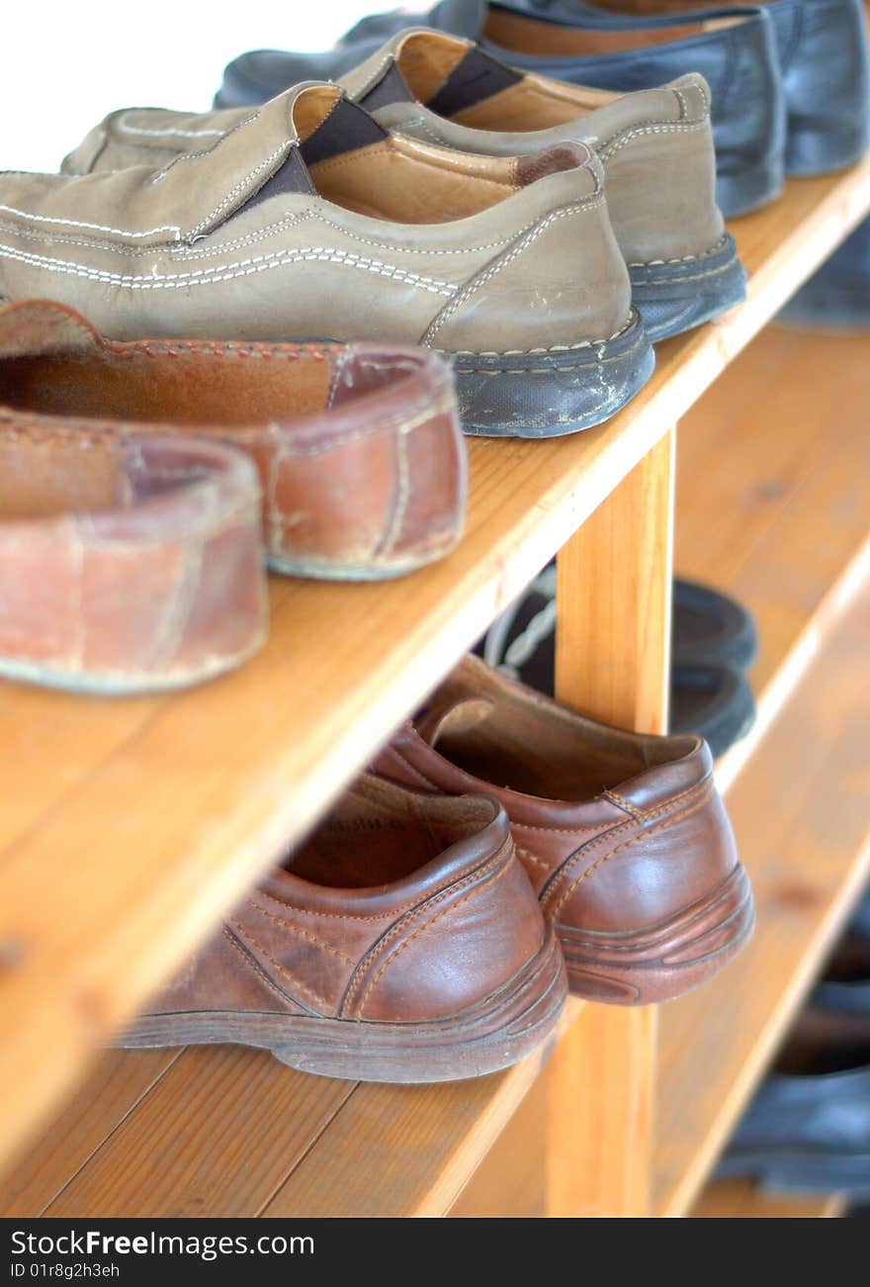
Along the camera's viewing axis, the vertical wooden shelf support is 90 cm out.
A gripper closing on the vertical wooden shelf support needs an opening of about 4 cm.
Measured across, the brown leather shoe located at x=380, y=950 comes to 10 cm.
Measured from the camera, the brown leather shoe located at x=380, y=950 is 77 cm away.
